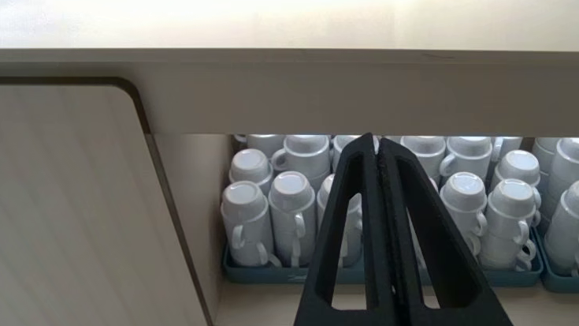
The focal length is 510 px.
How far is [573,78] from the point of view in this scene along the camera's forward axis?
466mm

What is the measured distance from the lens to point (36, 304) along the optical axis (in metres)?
0.79

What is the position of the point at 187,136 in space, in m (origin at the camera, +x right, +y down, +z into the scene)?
(-0.134, -0.034, 0.693)

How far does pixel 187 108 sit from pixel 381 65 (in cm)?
20.1

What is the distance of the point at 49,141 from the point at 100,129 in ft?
0.20

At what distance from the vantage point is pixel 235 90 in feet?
1.69

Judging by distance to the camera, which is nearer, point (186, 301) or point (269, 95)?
point (269, 95)

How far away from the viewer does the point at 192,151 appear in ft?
2.35

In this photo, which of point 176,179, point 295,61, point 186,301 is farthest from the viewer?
point 186,301

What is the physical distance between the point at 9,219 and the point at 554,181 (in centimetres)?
80.7

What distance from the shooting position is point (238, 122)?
544mm

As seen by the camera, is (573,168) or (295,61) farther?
(573,168)

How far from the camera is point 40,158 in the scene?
1.912 ft

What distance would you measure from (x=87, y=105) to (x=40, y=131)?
2.77 inches

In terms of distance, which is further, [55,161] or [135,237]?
[135,237]

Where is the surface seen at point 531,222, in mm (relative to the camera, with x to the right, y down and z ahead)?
(376, 92, 771)

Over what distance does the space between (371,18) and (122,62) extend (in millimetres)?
245

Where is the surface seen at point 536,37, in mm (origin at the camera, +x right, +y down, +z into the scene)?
(232, -118, 469)

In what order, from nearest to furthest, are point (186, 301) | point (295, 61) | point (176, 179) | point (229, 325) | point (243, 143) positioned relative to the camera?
point (295, 61), point (176, 179), point (186, 301), point (229, 325), point (243, 143)

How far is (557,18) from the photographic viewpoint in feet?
1.62

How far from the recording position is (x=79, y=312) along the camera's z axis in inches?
31.54

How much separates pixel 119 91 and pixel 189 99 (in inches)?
2.58

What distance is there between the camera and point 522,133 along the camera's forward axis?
0.52 meters
